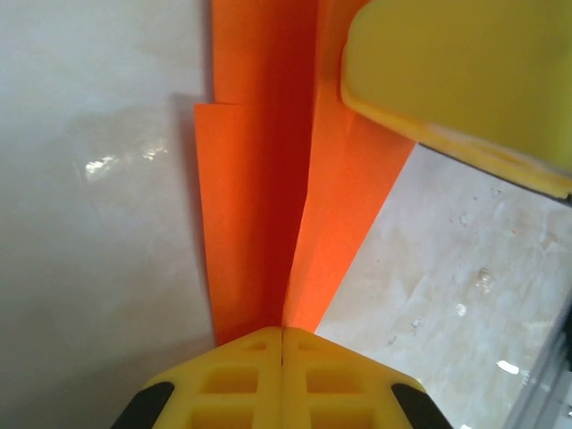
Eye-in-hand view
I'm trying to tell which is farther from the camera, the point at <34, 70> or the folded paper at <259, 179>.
folded paper at <259, 179>
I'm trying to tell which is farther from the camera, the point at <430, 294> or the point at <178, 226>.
point at <430, 294>
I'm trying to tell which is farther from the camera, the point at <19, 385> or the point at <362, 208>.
point at <362, 208>
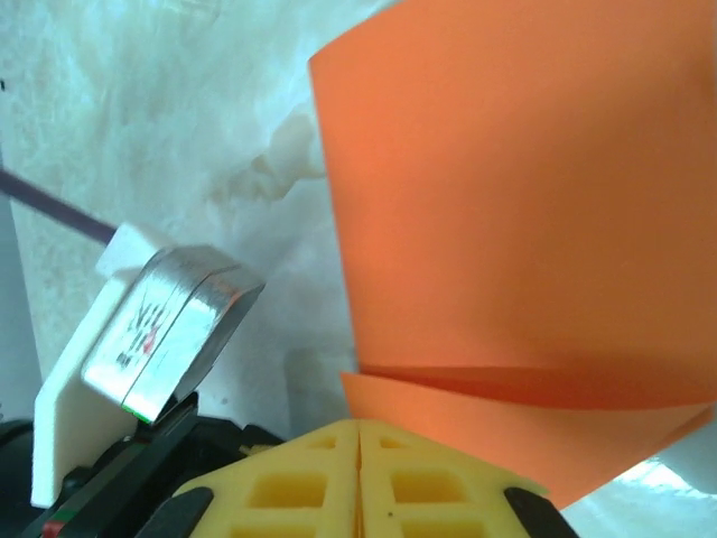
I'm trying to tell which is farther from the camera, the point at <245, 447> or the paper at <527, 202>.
point at <245, 447>
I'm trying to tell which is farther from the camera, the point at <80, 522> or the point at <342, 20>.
point at <342, 20>
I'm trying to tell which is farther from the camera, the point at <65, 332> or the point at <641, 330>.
point at <65, 332>
